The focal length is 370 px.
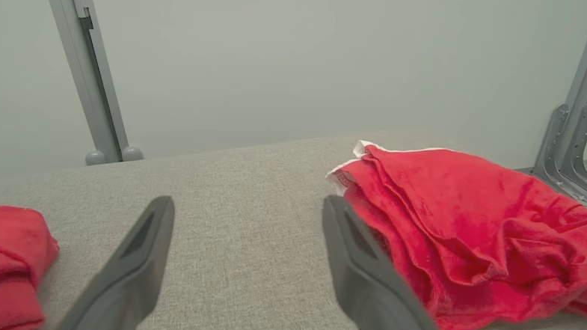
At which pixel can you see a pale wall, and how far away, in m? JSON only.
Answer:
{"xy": [286, 24], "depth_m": 0.680}

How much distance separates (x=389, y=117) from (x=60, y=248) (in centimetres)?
70.1

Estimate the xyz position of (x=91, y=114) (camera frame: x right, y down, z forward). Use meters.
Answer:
(-0.389, -0.098, 0.665)

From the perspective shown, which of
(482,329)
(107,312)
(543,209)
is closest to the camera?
(107,312)

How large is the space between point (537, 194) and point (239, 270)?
21.9cm

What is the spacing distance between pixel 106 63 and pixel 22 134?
22.2cm

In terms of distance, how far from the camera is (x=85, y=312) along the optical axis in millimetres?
63

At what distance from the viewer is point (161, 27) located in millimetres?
625

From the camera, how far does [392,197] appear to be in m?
0.254

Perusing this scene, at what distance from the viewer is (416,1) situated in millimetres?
723

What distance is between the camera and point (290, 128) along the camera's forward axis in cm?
77.9

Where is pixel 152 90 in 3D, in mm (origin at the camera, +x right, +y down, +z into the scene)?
(-268, -143, 670)

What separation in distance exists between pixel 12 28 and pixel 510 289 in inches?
29.51

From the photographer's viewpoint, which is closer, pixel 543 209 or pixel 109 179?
pixel 543 209

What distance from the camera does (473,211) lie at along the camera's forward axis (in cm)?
25.8

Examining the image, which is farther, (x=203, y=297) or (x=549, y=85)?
(x=549, y=85)

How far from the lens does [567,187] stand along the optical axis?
3.090ft

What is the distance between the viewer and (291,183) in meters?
0.350
